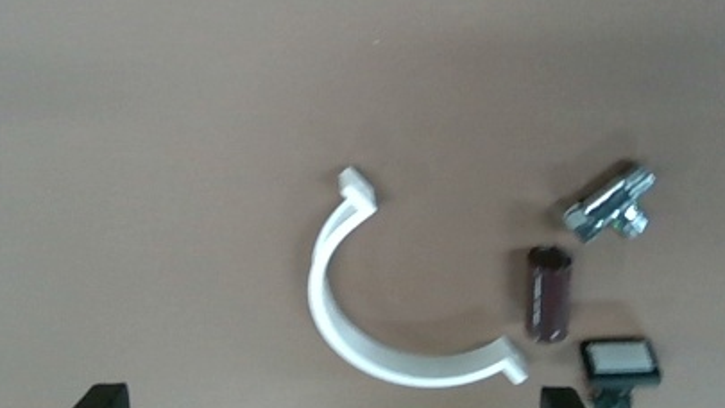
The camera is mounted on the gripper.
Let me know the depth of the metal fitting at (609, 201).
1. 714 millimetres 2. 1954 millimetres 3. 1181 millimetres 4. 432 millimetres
4
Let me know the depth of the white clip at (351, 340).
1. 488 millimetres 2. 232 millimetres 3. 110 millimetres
1
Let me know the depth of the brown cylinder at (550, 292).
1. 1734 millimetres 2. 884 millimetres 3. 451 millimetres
3
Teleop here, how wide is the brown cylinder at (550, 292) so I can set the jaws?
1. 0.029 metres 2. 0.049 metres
1
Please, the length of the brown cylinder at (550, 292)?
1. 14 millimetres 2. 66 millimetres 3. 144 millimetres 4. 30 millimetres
2
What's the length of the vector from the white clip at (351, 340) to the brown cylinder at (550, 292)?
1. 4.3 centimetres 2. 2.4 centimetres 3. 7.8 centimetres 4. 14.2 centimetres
4
